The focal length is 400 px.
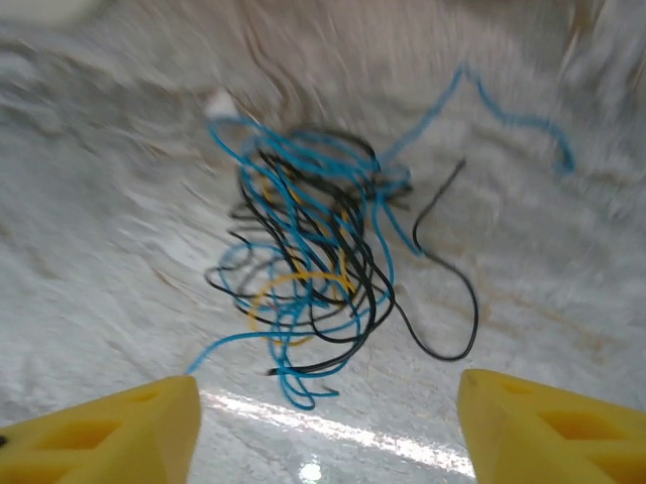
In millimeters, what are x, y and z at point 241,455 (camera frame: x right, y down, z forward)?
(-48, 124, 227)

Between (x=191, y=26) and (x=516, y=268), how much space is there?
0.242m

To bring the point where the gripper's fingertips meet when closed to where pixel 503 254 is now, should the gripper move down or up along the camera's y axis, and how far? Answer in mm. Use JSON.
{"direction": "up", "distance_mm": 29}

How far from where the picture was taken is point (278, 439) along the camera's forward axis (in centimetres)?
22.2

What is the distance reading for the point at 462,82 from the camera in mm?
207

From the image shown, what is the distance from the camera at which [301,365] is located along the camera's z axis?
0.221m

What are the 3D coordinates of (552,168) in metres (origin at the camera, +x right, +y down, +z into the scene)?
(0.113, -0.037, 0.194)

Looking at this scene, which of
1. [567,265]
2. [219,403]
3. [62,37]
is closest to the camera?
[567,265]

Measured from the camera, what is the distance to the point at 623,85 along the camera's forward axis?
18.8 centimetres

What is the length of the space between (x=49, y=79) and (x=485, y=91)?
0.290m

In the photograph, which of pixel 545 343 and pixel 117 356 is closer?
pixel 545 343

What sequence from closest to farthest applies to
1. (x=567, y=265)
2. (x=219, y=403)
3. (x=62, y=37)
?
(x=567, y=265) → (x=219, y=403) → (x=62, y=37)

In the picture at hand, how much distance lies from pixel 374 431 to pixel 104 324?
0.600 ft

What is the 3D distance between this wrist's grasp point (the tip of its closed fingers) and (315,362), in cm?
13.1

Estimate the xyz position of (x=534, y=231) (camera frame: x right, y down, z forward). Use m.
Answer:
(0.105, -0.006, 0.195)

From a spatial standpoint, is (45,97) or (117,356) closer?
(117,356)

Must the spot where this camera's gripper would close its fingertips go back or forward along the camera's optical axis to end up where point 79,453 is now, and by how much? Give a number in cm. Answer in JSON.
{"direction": "back", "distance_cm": 3.3}

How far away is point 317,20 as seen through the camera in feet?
0.750

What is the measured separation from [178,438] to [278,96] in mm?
198

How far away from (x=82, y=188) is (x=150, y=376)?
135 mm

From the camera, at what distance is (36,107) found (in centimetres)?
27.8

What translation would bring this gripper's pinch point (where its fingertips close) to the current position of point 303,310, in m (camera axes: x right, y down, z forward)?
(-0.013, 0.003, 0.129)

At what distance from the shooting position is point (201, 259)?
0.788ft

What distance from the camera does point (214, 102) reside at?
24.3cm

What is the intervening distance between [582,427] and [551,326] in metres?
0.136

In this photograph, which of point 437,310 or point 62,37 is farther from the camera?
point 62,37

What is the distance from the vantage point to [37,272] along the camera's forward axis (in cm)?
27.1
